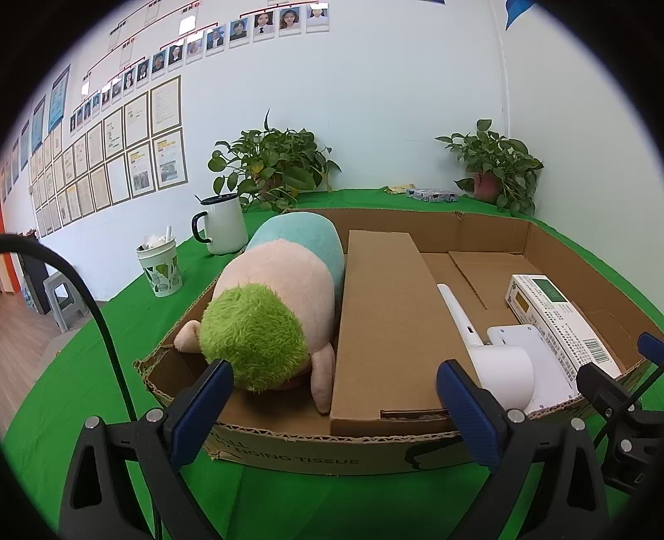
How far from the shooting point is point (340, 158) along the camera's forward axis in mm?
1088

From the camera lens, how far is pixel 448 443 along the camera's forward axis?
0.10 meters

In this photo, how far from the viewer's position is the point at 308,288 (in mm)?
172

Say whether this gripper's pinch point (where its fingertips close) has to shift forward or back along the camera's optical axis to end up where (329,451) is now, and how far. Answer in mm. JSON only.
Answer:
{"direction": "back", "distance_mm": 28}

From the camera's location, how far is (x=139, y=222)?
4.312 ft

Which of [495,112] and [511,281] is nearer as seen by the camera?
[511,281]

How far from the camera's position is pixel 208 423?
7.7cm

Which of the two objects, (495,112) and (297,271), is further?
(495,112)

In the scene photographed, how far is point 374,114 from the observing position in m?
0.97

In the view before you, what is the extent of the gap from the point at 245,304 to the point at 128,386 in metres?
0.20

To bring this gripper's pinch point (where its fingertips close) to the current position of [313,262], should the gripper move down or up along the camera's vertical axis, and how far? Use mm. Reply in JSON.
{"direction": "up", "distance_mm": 54}

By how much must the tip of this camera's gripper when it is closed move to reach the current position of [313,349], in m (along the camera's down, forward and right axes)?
(0.005, 0.029, -0.014)

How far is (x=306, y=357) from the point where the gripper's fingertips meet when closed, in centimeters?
2.9

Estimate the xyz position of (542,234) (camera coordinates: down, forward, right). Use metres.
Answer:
(-0.098, 0.339, 0.380)

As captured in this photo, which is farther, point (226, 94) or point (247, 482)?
point (226, 94)

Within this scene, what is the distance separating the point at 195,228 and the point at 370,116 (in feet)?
3.19

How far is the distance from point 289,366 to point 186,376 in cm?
8.0

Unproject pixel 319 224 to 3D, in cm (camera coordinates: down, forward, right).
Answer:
(-6.3, 24.4, -1.5)

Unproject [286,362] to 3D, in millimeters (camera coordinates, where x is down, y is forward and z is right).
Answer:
(43, 139, -28)

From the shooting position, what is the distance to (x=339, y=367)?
5.34 inches

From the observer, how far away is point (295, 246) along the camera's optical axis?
0.20 m

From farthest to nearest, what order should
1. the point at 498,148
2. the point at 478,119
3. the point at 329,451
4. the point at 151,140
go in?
the point at 151,140 → the point at 478,119 → the point at 498,148 → the point at 329,451

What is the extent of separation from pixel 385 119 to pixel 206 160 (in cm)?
95.6

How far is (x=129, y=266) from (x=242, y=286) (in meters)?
2.04

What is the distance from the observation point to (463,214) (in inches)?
15.21

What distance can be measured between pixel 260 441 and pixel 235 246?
0.46m

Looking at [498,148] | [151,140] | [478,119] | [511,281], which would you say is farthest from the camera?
[151,140]
